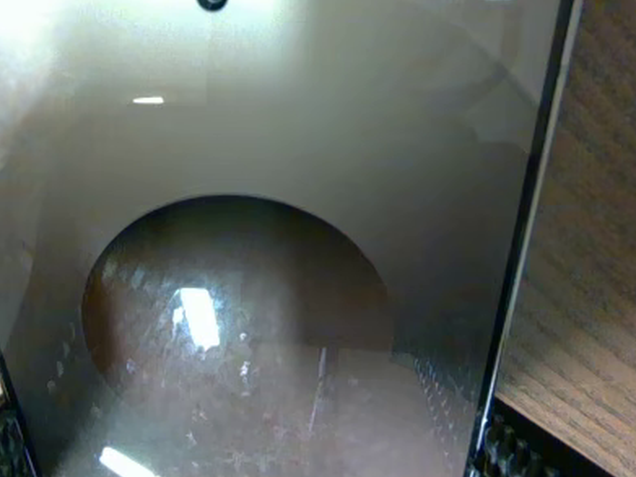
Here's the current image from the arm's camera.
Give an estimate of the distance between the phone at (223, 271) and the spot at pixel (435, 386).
Straight line: 3.7 centimeters.

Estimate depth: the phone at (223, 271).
The depth is 7.2 centimeters.

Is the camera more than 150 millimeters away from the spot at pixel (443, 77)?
no

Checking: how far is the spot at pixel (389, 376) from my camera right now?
The camera is 8.1 centimeters from the spot at pixel (389, 376).

